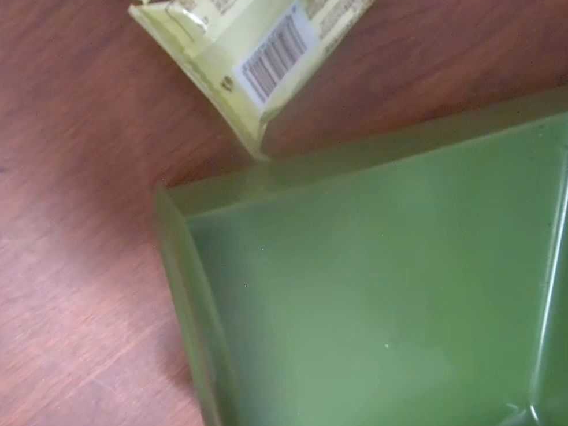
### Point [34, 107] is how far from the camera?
Around 110 millimeters.

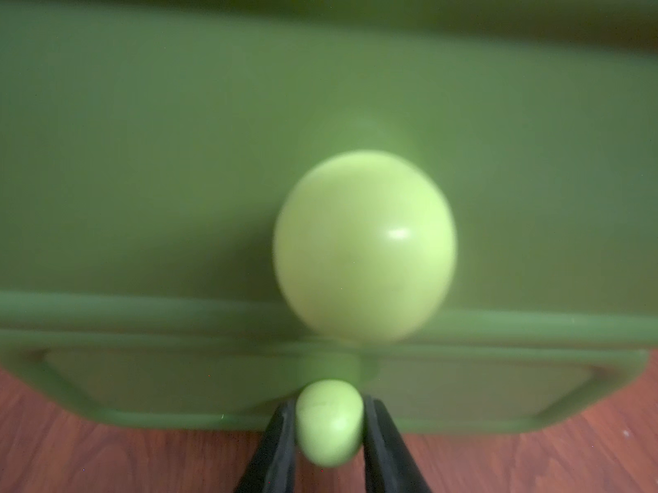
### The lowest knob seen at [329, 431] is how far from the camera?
Around 76 millimeters.

